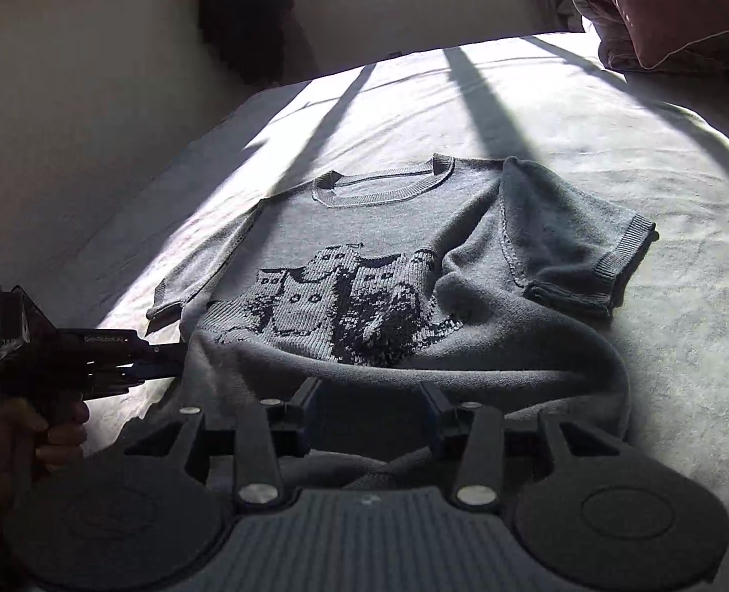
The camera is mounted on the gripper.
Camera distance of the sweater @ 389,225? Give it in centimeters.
37.4 cm.
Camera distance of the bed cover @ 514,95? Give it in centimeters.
55.9 cm.
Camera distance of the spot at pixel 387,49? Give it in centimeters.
205.2 cm.
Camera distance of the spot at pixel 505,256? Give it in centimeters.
28.3 cm.
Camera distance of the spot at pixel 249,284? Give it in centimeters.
37.8 cm.
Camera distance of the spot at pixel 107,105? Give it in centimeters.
131.2 cm.
